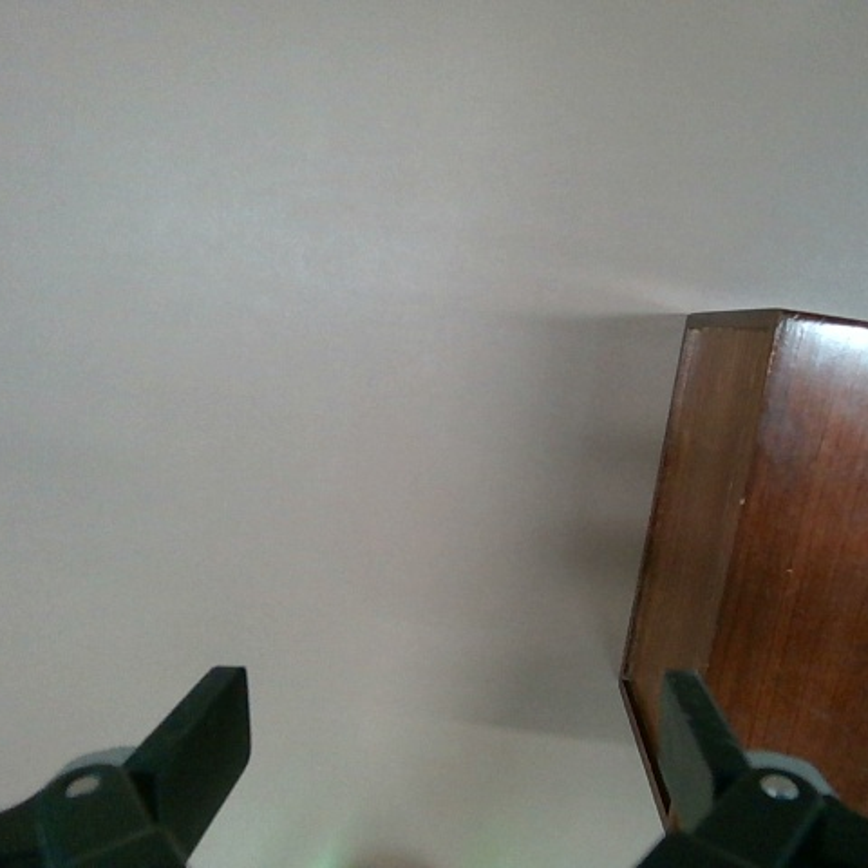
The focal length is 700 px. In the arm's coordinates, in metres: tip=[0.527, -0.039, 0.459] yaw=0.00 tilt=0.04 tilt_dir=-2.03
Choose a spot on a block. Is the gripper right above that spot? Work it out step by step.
Block: at (856, 565)
Where the gripper would land: (495, 447)
Offset right in the image ~ 0.221 m
Offset up in the image ~ -0.048 m
Image right, in the arm's axes = (cos(yaw), sin(yaw)) = (cos(0.00), sin(0.00)) = (1.000, 0.000)
Image up, in the arm's axes = (-sin(yaw), cos(yaw)) = (0.000, 1.000)
Move = offset right * image right + offset up * image up = 0.221 * (1.000, 0.000) + (-0.048) * (0.000, 1.000) = (0.221, -0.048) m
New position = tip + move = (0.527, -0.039) + (0.221, -0.048) = (0.748, -0.087) m
Length of the move = sqrt(0.221**2 + (-0.048)**2) = 0.226 m
Lined up (within 0.02 m)? 0.226 >= 0.02, so no
